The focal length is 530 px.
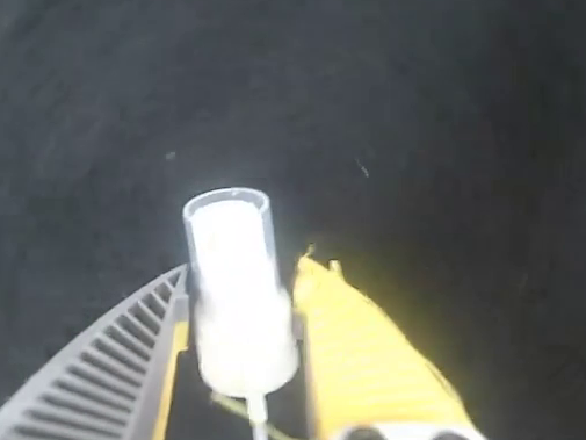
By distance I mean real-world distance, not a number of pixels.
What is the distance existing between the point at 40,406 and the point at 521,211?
118 millimetres

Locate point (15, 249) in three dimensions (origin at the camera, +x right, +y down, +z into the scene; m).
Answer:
(-0.071, 0.007, 0.132)

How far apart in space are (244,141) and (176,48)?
2.6cm

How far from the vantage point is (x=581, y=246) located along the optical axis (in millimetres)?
146

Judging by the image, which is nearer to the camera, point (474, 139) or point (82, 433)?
point (82, 433)

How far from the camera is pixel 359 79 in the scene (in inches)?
4.85

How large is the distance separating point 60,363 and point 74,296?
0.050 m

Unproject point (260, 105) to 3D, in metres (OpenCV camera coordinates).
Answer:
(-0.008, -0.027, 0.124)

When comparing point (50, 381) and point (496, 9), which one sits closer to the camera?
point (50, 381)

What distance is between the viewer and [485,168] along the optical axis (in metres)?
0.135

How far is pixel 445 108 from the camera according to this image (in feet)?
0.420

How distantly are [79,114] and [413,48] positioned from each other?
78 mm

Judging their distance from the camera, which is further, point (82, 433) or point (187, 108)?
point (187, 108)

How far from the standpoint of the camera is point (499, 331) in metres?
0.155

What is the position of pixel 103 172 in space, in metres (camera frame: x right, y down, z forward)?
(-0.046, -0.012, 0.126)

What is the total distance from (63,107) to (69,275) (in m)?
0.044

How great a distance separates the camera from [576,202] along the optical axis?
14.1cm

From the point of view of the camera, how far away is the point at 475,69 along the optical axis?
4.91 inches

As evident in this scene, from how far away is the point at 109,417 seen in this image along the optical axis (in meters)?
0.086

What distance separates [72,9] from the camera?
11.2 cm

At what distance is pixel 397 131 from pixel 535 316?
6.8 cm
